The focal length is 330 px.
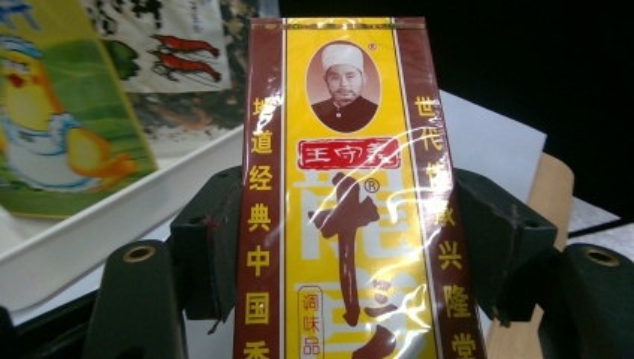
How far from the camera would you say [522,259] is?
0.06 metres

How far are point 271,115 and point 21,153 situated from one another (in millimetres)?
147

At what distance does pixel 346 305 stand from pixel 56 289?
0.558ft

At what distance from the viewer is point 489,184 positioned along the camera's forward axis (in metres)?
0.08

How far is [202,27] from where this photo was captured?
0.625ft

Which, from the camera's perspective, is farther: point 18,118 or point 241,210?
point 18,118

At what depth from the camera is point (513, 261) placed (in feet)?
0.21

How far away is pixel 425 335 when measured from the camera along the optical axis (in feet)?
0.23

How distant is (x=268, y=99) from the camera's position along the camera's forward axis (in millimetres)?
89

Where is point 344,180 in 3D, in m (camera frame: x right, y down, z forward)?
(0.007, 0.000, 0.081)

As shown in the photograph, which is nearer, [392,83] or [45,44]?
[392,83]

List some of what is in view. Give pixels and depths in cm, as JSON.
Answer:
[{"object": "pouch", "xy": [60, 118], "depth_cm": 14.5}, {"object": "box", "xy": [352, 202], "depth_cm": 7.9}]

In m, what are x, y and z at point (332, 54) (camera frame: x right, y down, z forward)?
(0.004, -0.037, 0.094)

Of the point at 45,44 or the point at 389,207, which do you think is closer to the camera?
the point at 389,207

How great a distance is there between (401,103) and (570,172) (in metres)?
0.38

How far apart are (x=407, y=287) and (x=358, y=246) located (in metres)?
0.01

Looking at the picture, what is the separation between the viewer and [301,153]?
0.08 m

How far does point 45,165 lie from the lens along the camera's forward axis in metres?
0.16
